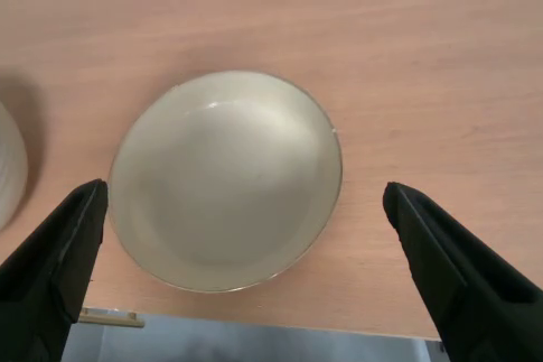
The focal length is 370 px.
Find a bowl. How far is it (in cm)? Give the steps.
Location: (226, 169)
Edges: (140, 266), (310, 96)
Size in the image = sqrt((310 - 140)^2 + (266 - 96)^2) = 240 px
Physical size ≈ 14.9 cm
Depth = focal length * physical size / size in the image = 370 * 14.9 / 240 = 23.0 cm
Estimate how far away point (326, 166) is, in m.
0.231
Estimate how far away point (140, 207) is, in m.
0.256
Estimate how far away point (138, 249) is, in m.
0.232
